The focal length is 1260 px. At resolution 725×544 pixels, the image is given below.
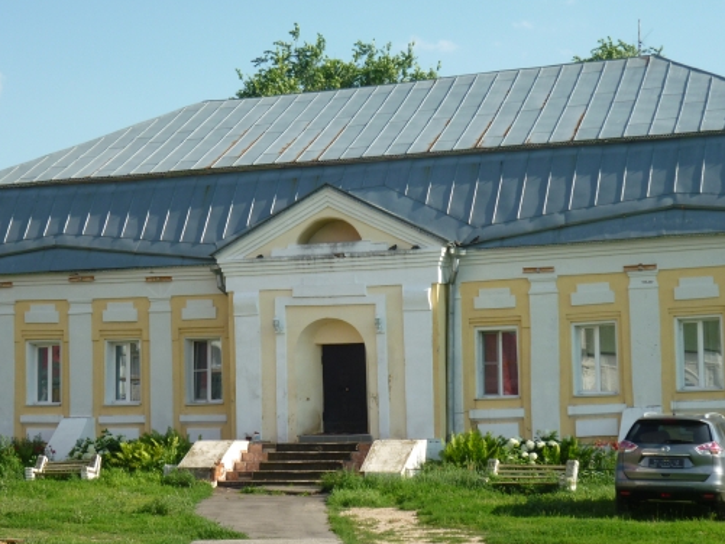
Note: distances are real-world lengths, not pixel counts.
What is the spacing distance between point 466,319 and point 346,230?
9.36 feet

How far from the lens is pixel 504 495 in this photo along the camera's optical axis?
19.2 m

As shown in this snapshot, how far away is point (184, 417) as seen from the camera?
25487 millimetres

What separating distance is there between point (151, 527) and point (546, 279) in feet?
32.1

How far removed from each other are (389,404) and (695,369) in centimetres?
555

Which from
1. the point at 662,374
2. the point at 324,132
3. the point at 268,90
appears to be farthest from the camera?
the point at 268,90

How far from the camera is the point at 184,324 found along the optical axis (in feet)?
84.3

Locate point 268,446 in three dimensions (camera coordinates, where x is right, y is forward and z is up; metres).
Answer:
(-1.77, 23.69, -3.28)

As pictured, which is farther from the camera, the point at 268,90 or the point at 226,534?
the point at 268,90

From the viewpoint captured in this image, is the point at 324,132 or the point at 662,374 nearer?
the point at 662,374

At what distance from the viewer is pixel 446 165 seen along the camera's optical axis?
25.1 metres

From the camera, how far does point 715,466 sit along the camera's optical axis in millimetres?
16380

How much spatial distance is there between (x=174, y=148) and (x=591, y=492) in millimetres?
13801

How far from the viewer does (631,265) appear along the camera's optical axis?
23.0 meters

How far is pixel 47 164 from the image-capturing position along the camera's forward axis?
95.4ft

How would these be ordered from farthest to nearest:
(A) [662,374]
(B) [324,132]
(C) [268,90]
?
(C) [268,90] → (B) [324,132] → (A) [662,374]

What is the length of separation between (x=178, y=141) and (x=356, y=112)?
4174 millimetres

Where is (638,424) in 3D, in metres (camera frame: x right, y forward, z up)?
(3.74, 17.15, -2.07)

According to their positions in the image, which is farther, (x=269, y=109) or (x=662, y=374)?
(x=269, y=109)

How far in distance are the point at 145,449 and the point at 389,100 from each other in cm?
1023

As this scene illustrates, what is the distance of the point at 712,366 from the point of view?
22859 millimetres

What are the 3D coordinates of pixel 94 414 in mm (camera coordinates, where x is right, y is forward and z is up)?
(-5545, 26020, -2952)

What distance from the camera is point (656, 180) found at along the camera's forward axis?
23334 millimetres
